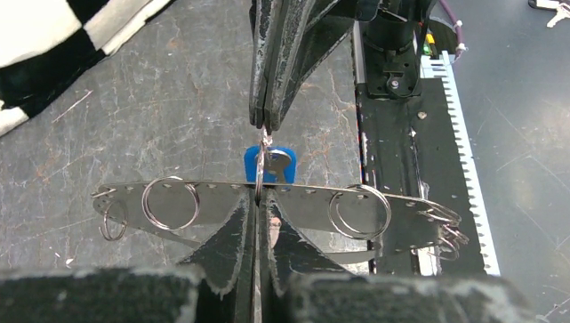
What distance is the point at (356, 143) from the camera at? Answer in cm. Just the number.
48.2
What distance is the point at (62, 204) from the camera at? Answer in cm. Just the number.
45.0
What distance is the point at (267, 208) from the camera at? Answer in cm. Just the number.
12.3
What distance is the point at (375, 24) from the camera at? Answer in cm. Just the number.
50.0
What distance is the point at (69, 12) from the camera at? Answer in cm. Just the number.
45.8
